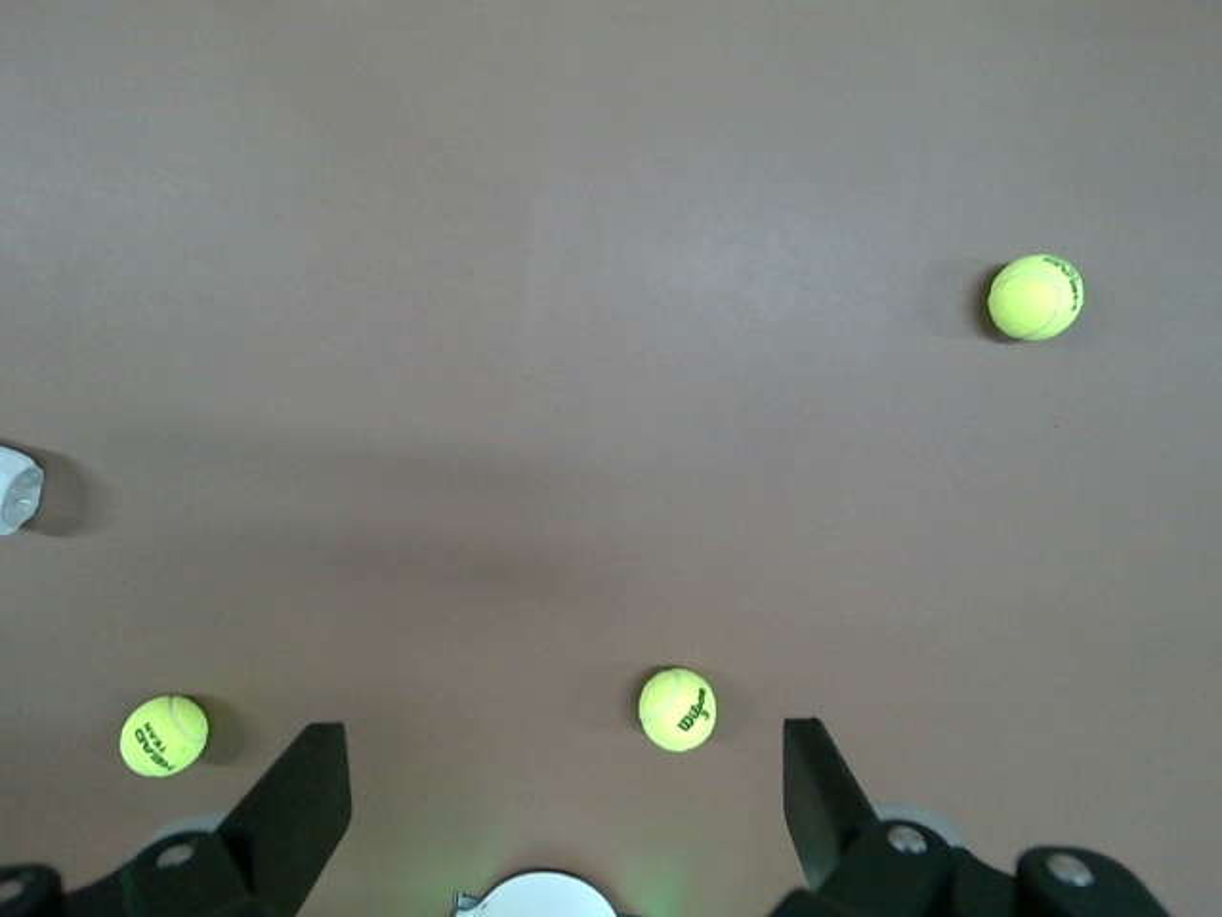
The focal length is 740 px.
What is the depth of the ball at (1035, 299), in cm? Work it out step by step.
Actual size ≈ 6.6 cm
Endpoints: (1035, 255), (1035, 339)
Size in the image = 339 - 255 = 84 px
Distance = focal length × actual size / size in the image = 740 × 6.6 / 84 = 58.1 cm
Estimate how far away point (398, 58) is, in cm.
59.7
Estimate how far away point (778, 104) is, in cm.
60.0
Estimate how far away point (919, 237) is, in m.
0.62
